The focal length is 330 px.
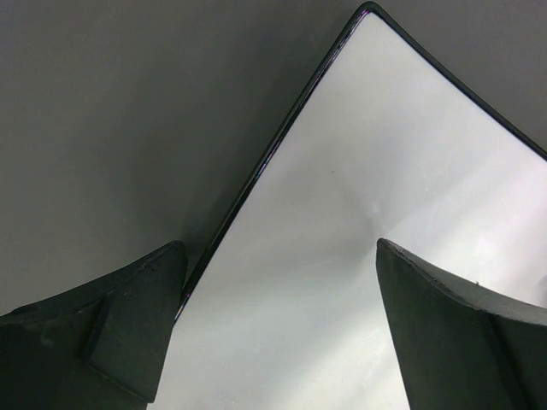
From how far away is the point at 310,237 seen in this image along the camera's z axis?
0.147 m

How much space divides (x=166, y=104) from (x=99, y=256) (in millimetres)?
73

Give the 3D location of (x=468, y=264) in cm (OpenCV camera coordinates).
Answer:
(9.5, 2.9, 16.4)

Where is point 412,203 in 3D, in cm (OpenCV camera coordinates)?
(6.0, -0.1, 15.0)

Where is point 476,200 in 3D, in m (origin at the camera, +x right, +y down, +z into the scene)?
(0.092, -0.002, 0.154)

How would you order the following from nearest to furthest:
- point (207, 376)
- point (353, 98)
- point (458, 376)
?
point (458, 376), point (353, 98), point (207, 376)

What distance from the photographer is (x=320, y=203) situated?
0.472 feet

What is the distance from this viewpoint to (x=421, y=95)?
136 millimetres

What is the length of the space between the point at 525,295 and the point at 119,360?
0.195 meters

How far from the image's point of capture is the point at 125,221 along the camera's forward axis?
14.5 centimetres

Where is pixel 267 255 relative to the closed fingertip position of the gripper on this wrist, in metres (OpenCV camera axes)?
(-0.006, 0.003, -0.002)

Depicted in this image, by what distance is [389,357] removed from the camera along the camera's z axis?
172 mm

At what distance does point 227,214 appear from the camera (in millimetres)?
147

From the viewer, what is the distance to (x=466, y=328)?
7.6 cm

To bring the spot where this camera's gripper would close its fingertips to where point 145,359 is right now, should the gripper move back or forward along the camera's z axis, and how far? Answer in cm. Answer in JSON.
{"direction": "back", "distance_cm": 4.4}

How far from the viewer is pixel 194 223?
149mm

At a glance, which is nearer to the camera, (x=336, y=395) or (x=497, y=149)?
(x=497, y=149)

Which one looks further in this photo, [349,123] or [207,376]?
[207,376]

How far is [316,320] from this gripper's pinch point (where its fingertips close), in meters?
0.040

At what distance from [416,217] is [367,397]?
0.331 ft

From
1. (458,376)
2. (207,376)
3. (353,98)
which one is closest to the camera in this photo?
(458,376)

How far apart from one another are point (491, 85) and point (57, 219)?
0.205 metres

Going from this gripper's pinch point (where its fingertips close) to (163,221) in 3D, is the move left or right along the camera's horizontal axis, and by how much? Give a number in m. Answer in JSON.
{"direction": "left", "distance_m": 0.051}

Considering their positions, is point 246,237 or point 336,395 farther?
point 336,395

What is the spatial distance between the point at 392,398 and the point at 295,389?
5.6 centimetres

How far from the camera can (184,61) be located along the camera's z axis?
0.439 feet

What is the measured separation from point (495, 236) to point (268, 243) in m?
0.111
